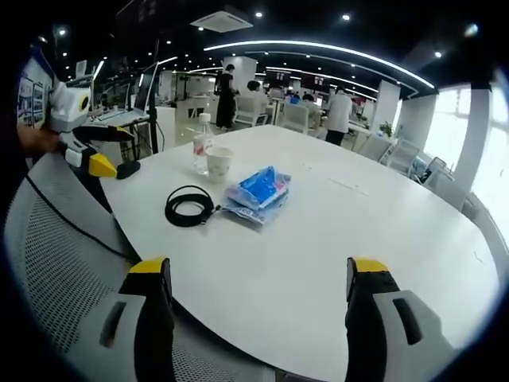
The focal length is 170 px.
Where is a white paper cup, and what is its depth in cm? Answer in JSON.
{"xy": [219, 157], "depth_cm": 40.6}
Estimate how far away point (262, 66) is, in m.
5.002
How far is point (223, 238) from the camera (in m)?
0.298
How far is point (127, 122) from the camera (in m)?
0.501
